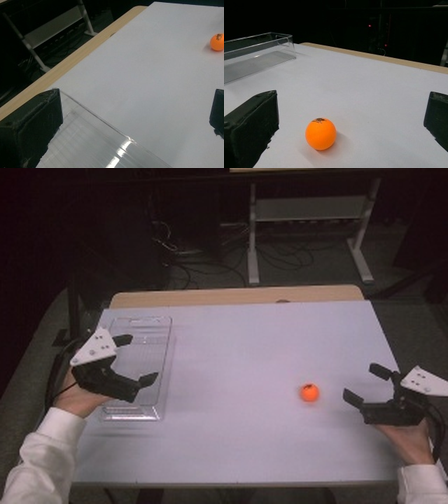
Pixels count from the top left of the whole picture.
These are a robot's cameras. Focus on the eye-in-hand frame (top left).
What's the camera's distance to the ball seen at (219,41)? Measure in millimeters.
336 millimeters
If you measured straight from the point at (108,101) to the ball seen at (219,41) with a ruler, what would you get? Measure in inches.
11.6 inches
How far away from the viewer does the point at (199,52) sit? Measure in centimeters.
37.8 centimeters
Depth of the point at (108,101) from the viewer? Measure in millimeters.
350 millimeters
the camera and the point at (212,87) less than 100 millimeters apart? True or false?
false
